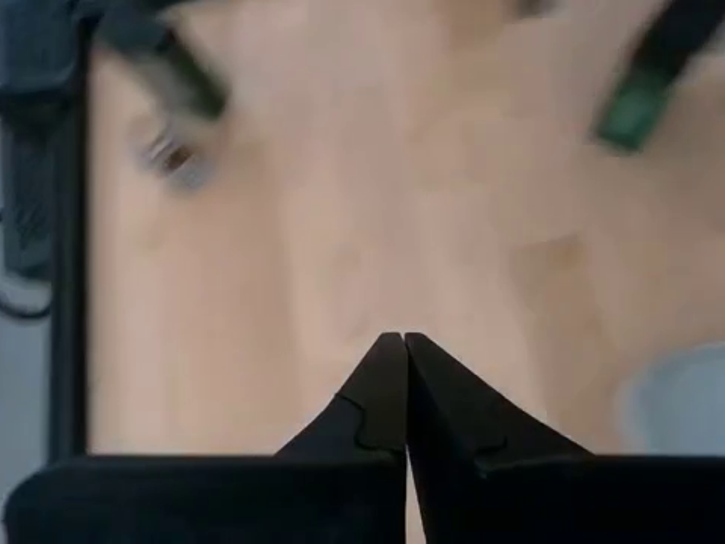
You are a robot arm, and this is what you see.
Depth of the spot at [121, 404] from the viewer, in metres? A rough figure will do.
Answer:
0.33 m or so.
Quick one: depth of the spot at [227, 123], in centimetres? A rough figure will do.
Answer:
About 38 cm from the camera.
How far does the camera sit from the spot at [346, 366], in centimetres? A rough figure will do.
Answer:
Looks like 31 cm.
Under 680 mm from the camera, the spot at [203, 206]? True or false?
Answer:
true
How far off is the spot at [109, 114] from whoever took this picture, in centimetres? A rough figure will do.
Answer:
Estimated at 41 cm.
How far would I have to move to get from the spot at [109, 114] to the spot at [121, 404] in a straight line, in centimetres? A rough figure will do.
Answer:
Looks like 24 cm.
